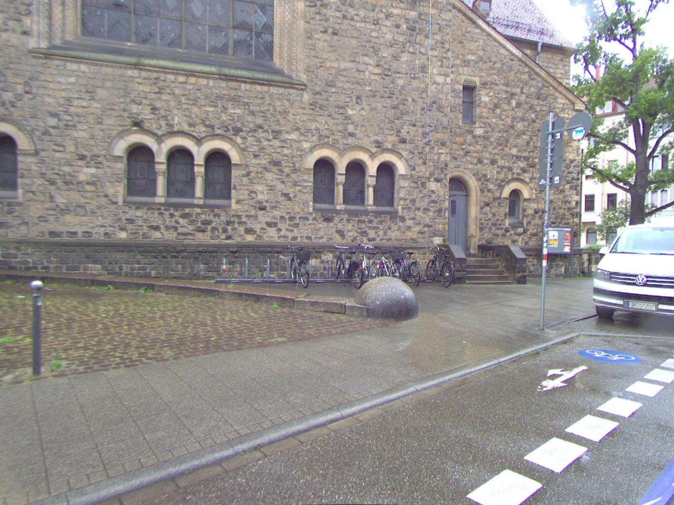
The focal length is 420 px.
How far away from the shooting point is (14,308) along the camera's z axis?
22.7ft

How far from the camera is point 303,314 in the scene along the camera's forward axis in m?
7.82

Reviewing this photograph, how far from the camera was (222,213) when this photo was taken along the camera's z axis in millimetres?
12386

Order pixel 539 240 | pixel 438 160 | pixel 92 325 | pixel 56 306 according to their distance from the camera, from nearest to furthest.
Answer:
pixel 92 325 → pixel 56 306 → pixel 438 160 → pixel 539 240

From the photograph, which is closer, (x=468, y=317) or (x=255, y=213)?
(x=468, y=317)

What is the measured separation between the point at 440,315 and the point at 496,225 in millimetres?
9029

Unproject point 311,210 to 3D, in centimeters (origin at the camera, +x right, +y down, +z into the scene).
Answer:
(-76, -126, 1303)

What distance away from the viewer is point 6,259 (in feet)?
36.2

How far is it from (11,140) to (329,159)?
8.65 m

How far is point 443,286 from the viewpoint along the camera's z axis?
11882mm

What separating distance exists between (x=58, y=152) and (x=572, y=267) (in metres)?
17.9

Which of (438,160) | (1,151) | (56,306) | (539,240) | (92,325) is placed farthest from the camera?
(539,240)

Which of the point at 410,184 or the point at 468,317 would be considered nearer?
the point at 468,317

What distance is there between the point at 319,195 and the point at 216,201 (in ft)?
10.3

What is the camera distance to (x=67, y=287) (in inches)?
361

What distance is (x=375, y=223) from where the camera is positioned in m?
13.5

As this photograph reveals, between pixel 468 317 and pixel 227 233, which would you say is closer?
pixel 468 317

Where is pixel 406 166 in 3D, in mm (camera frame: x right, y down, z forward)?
(2298, -2737, 13698)

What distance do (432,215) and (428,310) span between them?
6.17 m

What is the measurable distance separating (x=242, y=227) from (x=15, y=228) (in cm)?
566

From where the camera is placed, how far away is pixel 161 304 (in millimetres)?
7947

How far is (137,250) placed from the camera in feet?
38.6

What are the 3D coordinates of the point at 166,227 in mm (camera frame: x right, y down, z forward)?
(-4810, -672, 12029)
